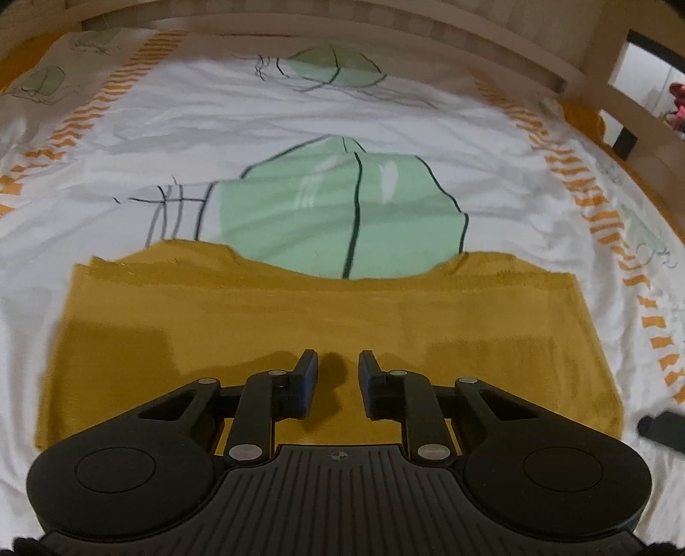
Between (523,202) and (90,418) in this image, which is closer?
(90,418)

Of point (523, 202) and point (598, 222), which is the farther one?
point (598, 222)

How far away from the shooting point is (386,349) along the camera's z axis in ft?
0.617

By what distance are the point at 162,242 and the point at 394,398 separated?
0.644 feet

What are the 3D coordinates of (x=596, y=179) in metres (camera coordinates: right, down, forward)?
(0.455, -0.190, 0.404)

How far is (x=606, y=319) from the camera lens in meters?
0.237

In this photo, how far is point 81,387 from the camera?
0.436 ft

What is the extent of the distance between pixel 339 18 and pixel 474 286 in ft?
2.843

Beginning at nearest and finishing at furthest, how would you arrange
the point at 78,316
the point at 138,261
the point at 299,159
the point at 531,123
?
1. the point at 78,316
2. the point at 138,261
3. the point at 299,159
4. the point at 531,123

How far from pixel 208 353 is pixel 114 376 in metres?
0.060

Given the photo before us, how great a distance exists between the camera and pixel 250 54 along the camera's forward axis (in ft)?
1.706

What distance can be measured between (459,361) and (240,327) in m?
0.135

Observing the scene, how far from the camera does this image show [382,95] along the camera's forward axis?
474mm

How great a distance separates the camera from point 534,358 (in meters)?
0.192

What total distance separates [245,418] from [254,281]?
0.466 ft

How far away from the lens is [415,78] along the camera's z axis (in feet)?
1.847

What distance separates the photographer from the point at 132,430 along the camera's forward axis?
6.0 cm

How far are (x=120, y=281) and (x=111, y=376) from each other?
0.070 meters

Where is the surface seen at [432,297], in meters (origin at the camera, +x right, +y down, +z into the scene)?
(0.066, 0.007, 0.218)

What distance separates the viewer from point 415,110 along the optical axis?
414mm

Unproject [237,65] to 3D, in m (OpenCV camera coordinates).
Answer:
(-0.190, -0.419, 0.476)

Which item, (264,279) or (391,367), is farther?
(264,279)

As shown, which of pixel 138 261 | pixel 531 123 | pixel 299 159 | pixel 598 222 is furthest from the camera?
pixel 531 123
